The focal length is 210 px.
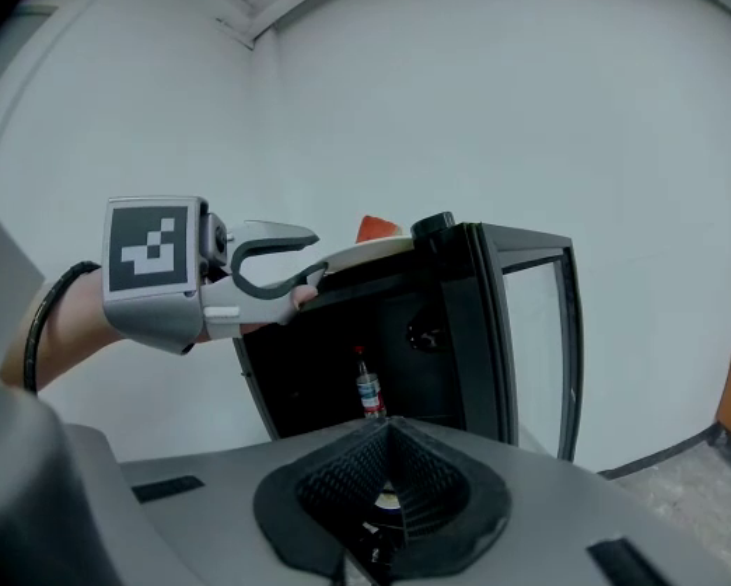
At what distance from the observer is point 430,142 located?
1.760ft

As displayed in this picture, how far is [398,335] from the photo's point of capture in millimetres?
520

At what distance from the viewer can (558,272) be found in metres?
0.31

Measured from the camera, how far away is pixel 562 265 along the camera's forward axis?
30.5 cm

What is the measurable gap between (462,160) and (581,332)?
0.52 m

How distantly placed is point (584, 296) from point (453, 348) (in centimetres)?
55.6

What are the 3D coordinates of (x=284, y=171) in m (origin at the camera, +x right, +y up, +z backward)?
(-0.318, 0.473, -0.766)

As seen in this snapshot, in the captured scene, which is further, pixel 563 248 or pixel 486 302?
pixel 563 248

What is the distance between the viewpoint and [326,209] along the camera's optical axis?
2.280ft

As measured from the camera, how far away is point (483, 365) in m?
0.14

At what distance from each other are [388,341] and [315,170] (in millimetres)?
632

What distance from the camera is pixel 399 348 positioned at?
0.52 meters

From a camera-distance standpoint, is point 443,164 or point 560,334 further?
point 443,164

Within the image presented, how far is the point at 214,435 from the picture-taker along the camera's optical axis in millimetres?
461

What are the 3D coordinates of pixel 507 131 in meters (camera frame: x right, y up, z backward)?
(0.374, 0.463, -0.440)

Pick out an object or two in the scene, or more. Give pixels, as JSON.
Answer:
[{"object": "upright clear bottle", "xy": [366, 386]}]

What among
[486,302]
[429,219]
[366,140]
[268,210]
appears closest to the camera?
[486,302]

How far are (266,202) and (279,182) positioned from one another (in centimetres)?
9.5
